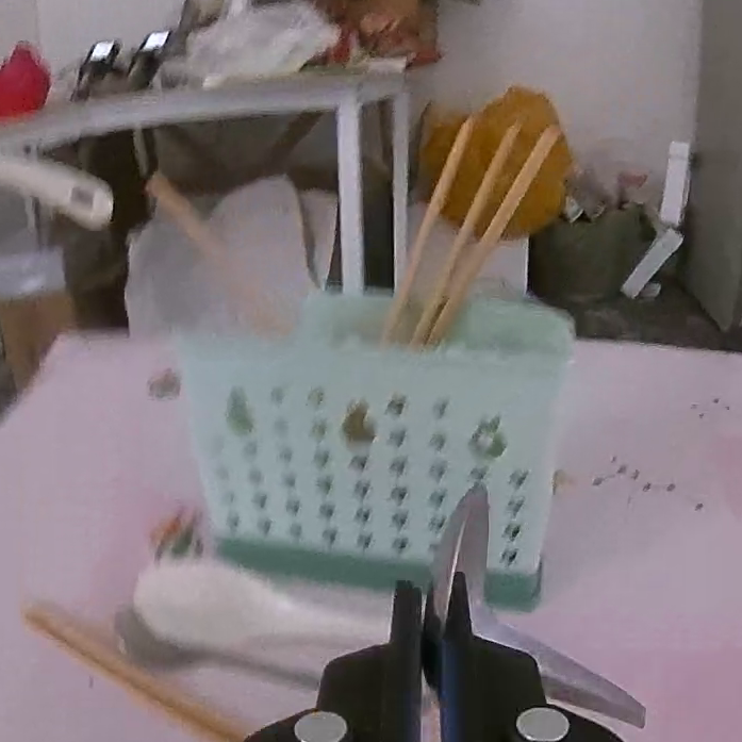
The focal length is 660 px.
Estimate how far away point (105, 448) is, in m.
0.469
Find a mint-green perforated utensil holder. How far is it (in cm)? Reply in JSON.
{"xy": [339, 450], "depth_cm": 31.0}
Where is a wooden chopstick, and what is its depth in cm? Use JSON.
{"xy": [85, 642], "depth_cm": 30.5}
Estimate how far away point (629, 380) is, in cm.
55.5
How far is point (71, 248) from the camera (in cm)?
130.9
